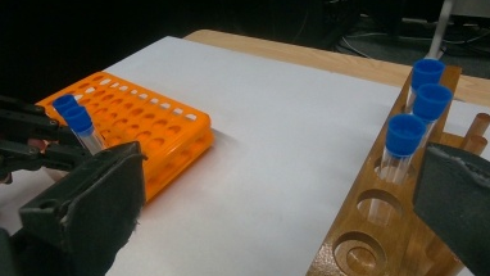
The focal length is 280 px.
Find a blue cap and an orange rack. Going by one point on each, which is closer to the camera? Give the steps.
Blue cap: pixel (405, 131), depth ~ 13.5 cm
Orange rack: pixel (135, 114), depth ~ 33.0 cm
Depths: 13.5 < 33.0
Closer to the camera: blue cap
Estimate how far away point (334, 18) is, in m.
1.717
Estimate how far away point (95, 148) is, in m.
0.221
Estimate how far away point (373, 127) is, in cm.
31.4
